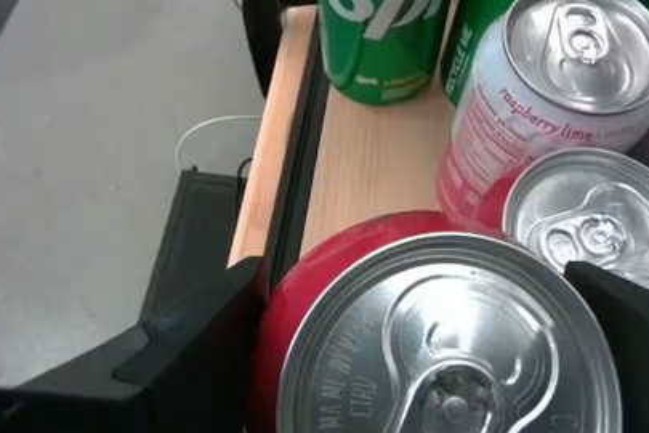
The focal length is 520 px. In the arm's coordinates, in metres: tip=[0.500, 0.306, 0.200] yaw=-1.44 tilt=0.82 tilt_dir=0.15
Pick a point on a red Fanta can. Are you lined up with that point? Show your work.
Red Fanta can: pixel (446, 363)
Where the gripper would land if lowered vertically: (417, 280)
Gap right in the picture ≈ 0.002 m
Gap up in the picture ≈ -0.021 m
Picture right, in the arm's axes = (cos(yaw), sin(yaw)) = (cos(-1.44), sin(-1.44)) = (0.130, -0.991)
Picture up, in the arm's axes = (-sin(yaw), cos(yaw)) = (0.991, 0.130)
Move = gap right · picture right + gap up · picture up = 0.002 · (0.130, -0.991) + (-0.021) · (0.991, 0.130) = (-0.021, -0.005) m
Goal = tip + move = (0.500, 0.306) + (-0.021, -0.005) = (0.479, 0.301) m
Distance to move = √((-0.021)² + (-0.005)²) = 0.022 m
Lined up (within 0.02 m)? 0.022 ≥ 0.02, so no
